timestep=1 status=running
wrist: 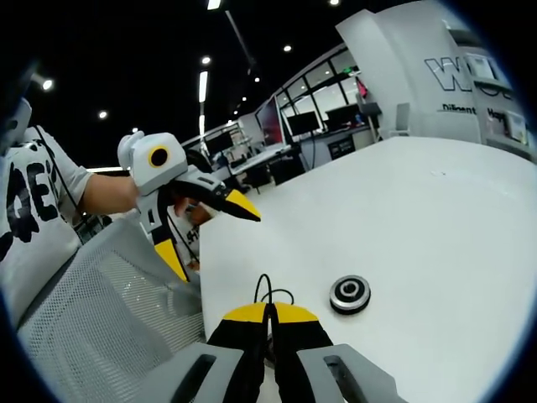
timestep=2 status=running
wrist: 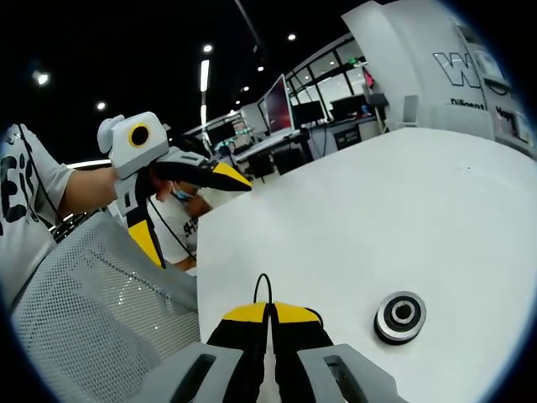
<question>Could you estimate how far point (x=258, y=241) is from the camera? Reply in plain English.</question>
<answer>The depth is 28.4cm.</answer>
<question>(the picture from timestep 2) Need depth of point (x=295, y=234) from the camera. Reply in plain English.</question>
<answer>26.5cm or so.</answer>
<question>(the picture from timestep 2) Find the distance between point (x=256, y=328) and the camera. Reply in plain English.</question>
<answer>Approximately 7.0cm.</answer>
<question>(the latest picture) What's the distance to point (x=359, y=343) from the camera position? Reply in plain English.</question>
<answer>I'd estimate 9.9cm.</answer>
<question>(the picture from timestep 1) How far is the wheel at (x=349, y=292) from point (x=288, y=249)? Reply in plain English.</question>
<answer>approx 14.2cm</answer>
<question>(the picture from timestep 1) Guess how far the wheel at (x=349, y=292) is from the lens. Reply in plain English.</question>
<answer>Estimated at 15.0cm.</answer>
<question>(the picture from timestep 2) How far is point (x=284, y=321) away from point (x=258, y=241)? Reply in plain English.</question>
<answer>The distance is about 20.9cm.</answer>
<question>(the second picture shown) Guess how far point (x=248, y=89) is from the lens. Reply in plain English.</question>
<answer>369.1cm.</answer>
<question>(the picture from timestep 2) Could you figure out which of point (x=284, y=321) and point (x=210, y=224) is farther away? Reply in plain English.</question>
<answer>Point (x=210, y=224) is farther.</answer>
